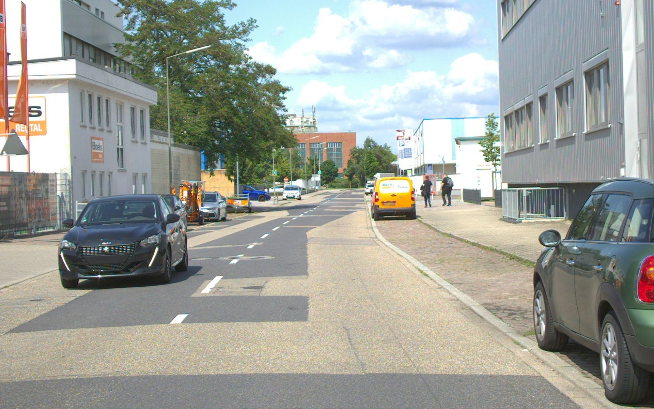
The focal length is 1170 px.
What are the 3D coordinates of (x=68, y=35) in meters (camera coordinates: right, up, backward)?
(-14.05, 8.98, -64.11)

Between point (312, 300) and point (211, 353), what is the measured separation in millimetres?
5106

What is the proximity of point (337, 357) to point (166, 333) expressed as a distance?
241 centimetres

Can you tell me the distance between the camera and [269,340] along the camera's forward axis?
11385mm

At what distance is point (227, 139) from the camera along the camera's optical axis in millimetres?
72438

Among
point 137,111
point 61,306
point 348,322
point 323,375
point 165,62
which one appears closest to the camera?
point 323,375

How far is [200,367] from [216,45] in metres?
63.8

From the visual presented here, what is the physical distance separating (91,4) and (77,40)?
8466 mm

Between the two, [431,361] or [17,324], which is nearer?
[431,361]

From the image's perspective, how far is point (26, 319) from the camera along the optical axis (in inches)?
555

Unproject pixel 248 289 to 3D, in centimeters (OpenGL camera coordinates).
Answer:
(-114, -131, -1739)

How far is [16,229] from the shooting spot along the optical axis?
35.6 metres

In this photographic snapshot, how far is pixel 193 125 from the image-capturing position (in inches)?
2691

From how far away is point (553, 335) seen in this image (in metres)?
10.7

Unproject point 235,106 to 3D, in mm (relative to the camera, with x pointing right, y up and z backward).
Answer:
(-5444, 5647, -71012)

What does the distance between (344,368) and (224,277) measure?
9.96 metres

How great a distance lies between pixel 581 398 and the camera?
8.72 meters

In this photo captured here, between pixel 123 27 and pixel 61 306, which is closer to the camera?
pixel 61 306

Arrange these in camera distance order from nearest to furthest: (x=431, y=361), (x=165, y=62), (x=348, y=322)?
1. (x=431, y=361)
2. (x=348, y=322)
3. (x=165, y=62)

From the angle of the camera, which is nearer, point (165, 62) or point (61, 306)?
point (61, 306)

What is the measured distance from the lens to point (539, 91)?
4159 cm

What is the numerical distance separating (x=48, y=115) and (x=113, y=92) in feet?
17.8

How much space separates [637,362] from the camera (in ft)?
25.4
